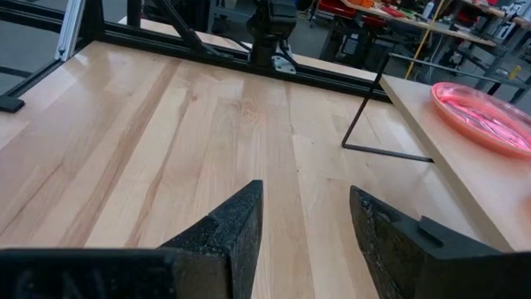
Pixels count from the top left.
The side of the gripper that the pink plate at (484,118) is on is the right.
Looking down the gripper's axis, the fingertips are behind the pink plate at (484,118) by 26.0 centimetres.
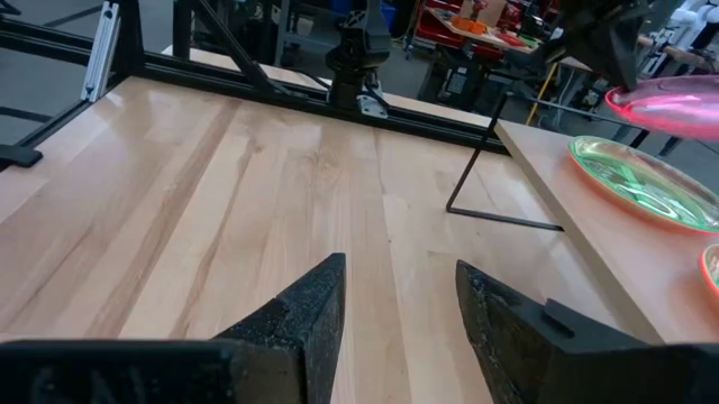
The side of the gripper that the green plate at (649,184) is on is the right.
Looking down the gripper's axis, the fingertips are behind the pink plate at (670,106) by 24.5 centimetres.
